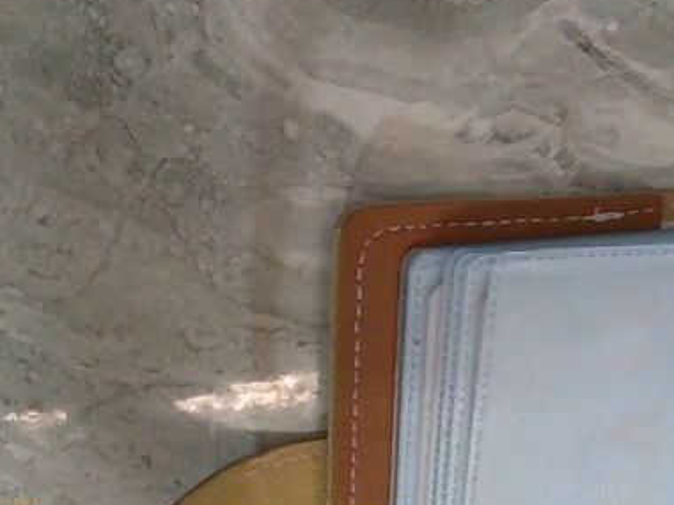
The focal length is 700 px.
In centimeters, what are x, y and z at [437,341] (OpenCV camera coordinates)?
(1.6, 1.4, 11.1)

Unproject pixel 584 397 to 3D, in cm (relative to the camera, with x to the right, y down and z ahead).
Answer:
(4.1, 2.4, 11.7)

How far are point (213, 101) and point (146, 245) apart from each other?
0.023m

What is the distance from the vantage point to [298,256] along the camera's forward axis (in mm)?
109

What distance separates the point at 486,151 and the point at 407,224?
18 mm

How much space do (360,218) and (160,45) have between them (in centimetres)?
3.8

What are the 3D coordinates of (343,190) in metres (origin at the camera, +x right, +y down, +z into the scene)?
(0.001, -0.009, 0.108)

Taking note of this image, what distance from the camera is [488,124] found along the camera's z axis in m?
0.111

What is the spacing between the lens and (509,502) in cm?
12.1

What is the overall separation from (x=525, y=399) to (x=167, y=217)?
0.065m

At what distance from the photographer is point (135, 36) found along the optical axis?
0.307 ft

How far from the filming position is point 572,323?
11.2 cm

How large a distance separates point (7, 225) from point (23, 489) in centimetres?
4.4

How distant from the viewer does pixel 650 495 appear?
0.412ft

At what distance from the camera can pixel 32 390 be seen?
0.104 meters

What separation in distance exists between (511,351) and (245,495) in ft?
0.167

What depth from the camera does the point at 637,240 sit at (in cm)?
11.4

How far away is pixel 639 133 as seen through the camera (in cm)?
11.9
